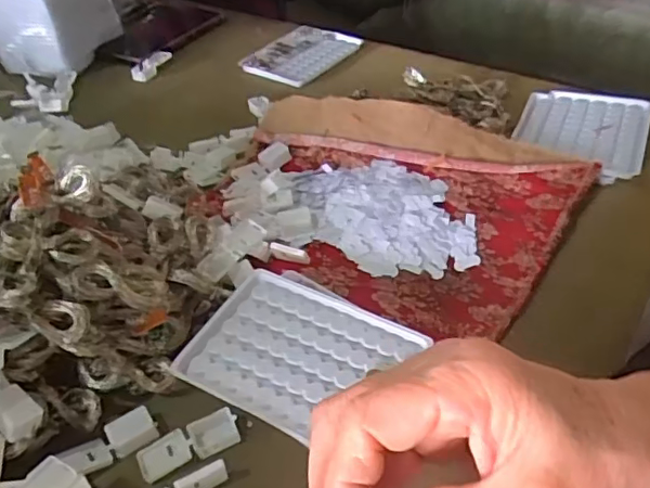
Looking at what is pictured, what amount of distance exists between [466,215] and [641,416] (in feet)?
0.899

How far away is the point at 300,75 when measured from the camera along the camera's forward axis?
0.686 m

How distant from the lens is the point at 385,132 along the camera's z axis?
519 millimetres

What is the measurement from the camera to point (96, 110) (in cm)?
66.7

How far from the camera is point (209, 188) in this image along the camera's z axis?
0.523 m

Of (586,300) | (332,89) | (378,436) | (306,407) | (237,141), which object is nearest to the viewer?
(378,436)

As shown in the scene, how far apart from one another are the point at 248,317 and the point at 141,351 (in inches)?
2.67

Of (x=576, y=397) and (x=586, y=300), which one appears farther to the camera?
(x=586, y=300)

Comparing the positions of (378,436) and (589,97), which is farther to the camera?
(589,97)

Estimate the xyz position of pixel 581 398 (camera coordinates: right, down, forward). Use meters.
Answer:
(0.084, 0.050, 0.198)

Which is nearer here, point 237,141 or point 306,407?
point 306,407

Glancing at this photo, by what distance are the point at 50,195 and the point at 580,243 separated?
377 millimetres

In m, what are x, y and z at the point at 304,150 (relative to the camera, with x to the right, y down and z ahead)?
(-0.018, -0.082, 0.531)

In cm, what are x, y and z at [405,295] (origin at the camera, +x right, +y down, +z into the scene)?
(5.5, 3.5, 41.1)

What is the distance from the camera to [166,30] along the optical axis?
3.563 feet

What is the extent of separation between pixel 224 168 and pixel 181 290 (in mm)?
180

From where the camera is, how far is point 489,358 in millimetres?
190

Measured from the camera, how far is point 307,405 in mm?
337

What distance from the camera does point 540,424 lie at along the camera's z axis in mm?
184

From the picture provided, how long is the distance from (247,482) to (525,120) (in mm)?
425

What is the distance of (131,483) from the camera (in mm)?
330

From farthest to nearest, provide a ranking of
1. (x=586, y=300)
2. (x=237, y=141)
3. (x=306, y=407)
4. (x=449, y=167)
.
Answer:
(x=237, y=141) → (x=449, y=167) → (x=586, y=300) → (x=306, y=407)

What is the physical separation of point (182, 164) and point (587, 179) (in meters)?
0.347
